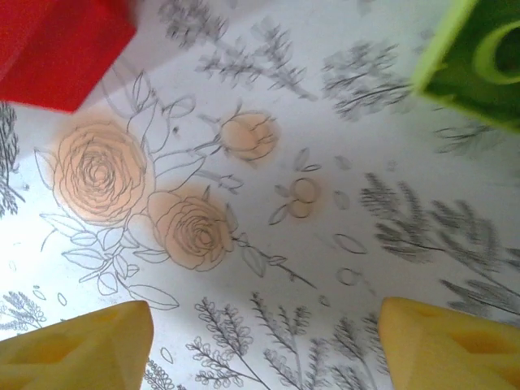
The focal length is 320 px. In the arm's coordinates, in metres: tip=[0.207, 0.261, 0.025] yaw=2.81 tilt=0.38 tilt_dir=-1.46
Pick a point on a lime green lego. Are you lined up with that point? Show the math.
Lime green lego: pixel (468, 69)
Going straight down, the gripper lands at: (274, 292)
Error right in the image ≈ 0.050 m
Error up in the image ≈ 0.067 m
Image right, in the arm's axes = (cos(yaw), sin(yaw)) = (cos(2.81), sin(2.81)) = (-0.946, 0.326)
Image up, in the arm's axes = (-sin(yaw), cos(yaw)) = (-0.326, -0.946)
Move = error right * image right + error up * image up = 0.050 * (-0.946, 0.326) + 0.067 * (-0.326, -0.946) = (-0.069, -0.047) m
Goal = tip + move = (0.207, 0.261) + (-0.069, -0.047) = (0.138, 0.214) m
Length of the move = sqrt((-0.069)^2 + (-0.047)^2) = 0.083 m
Lined up (within 0.02 m)? 0.083 >= 0.02, so no
